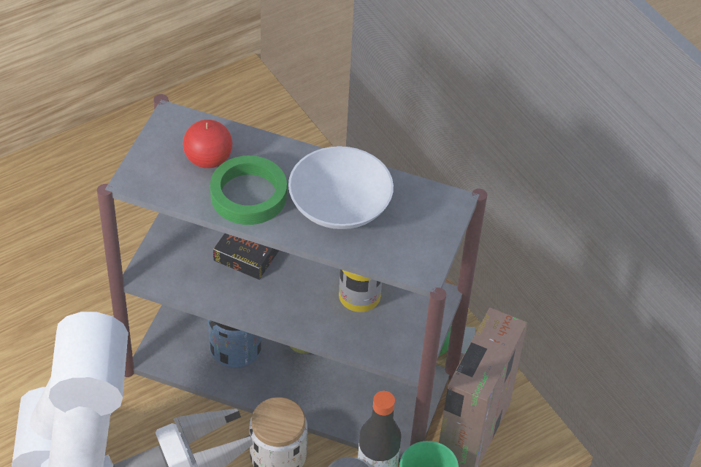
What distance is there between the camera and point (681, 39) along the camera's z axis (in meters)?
2.190

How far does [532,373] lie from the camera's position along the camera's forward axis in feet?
9.866

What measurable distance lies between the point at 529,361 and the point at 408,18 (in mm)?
699

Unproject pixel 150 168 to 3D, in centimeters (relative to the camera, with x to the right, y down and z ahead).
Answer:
(-27.6, -9.0, 215.2)

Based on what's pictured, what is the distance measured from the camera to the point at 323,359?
248.1 centimetres

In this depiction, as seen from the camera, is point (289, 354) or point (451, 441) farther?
point (289, 354)

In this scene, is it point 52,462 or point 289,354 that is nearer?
point 52,462

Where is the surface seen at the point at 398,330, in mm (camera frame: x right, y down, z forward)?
(69, 140, 2259)

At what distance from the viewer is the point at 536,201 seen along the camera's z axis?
2716 millimetres

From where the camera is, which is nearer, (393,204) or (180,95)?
(393,204)

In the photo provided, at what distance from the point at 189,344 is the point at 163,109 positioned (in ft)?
1.454

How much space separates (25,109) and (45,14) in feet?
0.665

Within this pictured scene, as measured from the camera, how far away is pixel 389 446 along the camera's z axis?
2.229 m

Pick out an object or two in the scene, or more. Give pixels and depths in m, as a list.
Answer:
- jar [278,434]: 2.284 m

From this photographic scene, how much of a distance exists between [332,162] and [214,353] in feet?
1.520

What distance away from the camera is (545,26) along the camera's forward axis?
2.461 metres

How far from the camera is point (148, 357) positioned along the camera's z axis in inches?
97.25

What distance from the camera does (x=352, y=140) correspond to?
10.826 feet
